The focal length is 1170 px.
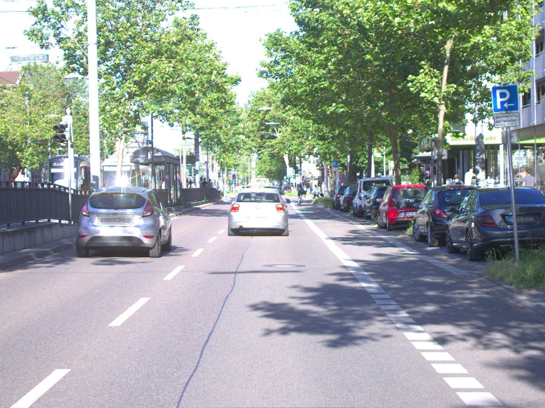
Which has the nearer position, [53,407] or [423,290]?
[53,407]

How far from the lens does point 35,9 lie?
150ft

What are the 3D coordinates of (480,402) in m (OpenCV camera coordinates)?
(1.43, 1.35, 8.01)

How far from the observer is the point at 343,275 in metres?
19.1

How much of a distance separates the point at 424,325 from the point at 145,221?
11.1 meters

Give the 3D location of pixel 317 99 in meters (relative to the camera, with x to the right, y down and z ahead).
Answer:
(1.67, -3.86, 43.19)

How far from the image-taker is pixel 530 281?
17.0 meters

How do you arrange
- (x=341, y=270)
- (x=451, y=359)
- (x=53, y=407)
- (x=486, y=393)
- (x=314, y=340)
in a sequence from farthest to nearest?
(x=341, y=270)
(x=314, y=340)
(x=451, y=359)
(x=486, y=393)
(x=53, y=407)

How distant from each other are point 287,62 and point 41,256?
2352cm

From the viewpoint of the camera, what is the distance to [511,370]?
936cm

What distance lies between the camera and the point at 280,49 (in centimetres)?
4309

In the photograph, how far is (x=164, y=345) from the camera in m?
10.7

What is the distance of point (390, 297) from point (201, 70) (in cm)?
3105

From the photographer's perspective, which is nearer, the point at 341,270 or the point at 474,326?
the point at 474,326

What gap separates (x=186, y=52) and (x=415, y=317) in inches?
1382

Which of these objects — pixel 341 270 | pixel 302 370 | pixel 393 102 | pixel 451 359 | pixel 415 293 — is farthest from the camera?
pixel 393 102

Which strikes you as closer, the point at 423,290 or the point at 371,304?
the point at 371,304

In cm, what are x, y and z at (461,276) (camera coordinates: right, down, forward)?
(305, 117, 1893)

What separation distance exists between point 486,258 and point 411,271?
131 inches

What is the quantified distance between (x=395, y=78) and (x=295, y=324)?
28.6 m

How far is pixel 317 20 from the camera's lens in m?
43.5

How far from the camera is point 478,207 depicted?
23487mm

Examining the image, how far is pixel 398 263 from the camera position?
22.0 metres
